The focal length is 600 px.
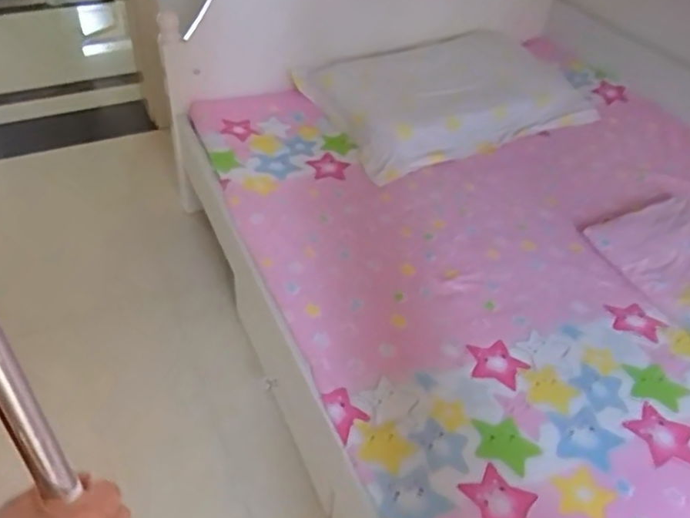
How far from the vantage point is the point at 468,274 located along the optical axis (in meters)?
1.180

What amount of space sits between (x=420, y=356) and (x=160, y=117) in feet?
4.699

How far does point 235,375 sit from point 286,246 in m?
0.377

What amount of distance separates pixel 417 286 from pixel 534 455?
355 mm

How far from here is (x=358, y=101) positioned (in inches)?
60.82

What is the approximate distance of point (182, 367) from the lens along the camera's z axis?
4.684 feet

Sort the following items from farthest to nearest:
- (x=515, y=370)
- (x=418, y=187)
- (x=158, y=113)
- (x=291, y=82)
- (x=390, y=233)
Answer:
(x=158, y=113) > (x=291, y=82) > (x=418, y=187) > (x=390, y=233) > (x=515, y=370)

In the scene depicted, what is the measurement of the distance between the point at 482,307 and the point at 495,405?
19.5 centimetres

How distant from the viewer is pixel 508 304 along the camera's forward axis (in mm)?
1146

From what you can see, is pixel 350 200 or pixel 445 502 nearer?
pixel 445 502

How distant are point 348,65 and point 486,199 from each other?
57.6 centimetres

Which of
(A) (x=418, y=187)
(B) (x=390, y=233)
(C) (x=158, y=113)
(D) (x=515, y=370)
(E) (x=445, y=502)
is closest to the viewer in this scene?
(E) (x=445, y=502)

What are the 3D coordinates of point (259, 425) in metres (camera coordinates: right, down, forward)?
(-0.179, 0.344, 1.265)

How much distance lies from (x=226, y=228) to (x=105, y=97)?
3.982ft

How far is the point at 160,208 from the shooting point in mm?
1810

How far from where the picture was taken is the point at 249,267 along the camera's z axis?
1.180 meters

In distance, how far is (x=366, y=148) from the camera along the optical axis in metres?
1.478

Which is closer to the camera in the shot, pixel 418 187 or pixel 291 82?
pixel 418 187

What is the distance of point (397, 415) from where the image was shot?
3.067 ft

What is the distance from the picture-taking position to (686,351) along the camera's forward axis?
3.429 feet

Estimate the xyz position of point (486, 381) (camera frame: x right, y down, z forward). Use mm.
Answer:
(227, 196, 998)

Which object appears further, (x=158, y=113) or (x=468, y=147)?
(x=158, y=113)

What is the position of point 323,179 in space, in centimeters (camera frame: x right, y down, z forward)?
(-4.8, -17.9, 135.7)
